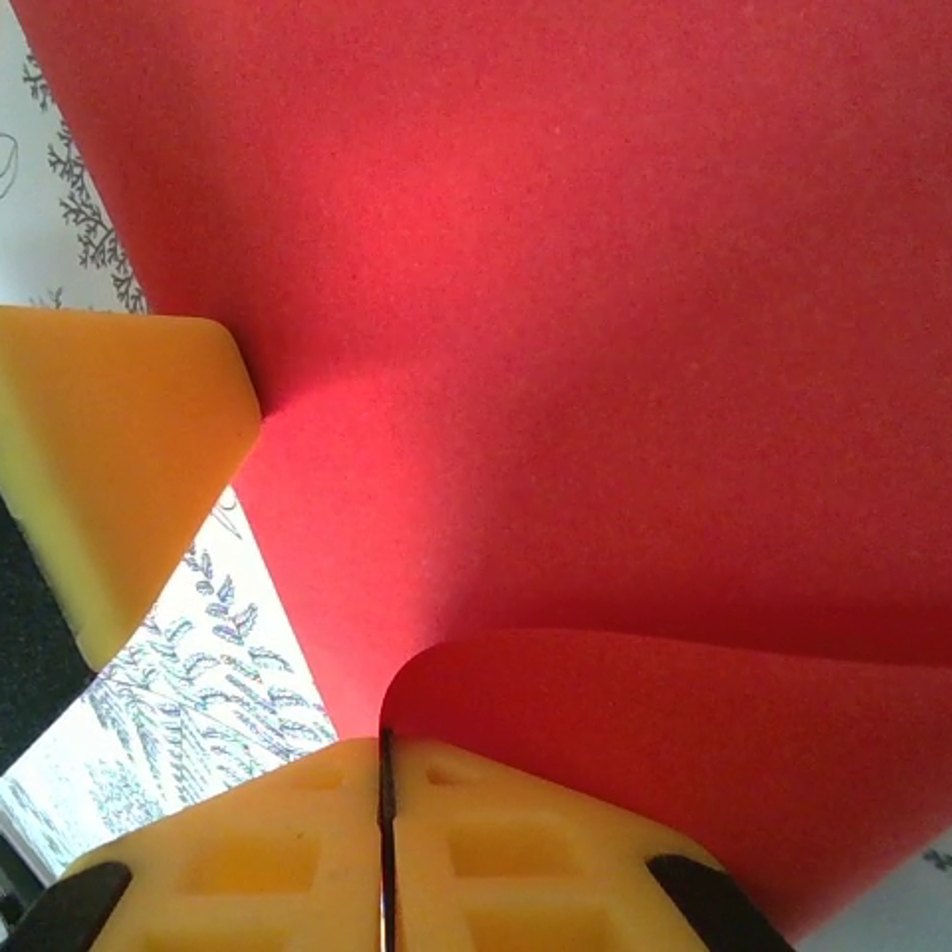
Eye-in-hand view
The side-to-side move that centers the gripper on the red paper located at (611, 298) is 1.7 centimetres right.
